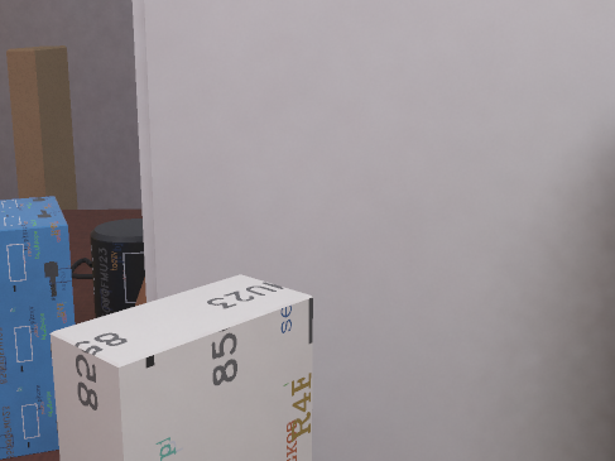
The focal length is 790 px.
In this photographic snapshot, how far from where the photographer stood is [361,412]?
0.390 m

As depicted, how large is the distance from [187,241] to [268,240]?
4.2 centimetres

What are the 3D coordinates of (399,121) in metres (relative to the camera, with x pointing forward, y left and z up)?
(0.352, -0.040, 0.048)

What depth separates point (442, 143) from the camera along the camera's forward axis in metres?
0.350

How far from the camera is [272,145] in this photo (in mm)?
367

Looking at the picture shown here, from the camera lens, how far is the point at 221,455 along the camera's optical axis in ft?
0.872

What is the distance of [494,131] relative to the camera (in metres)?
0.345

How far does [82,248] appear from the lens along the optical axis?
1.026 meters

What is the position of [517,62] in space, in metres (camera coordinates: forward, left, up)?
(0.336, -0.087, 0.070)

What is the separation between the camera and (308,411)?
0.978 ft

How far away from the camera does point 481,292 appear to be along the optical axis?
363mm
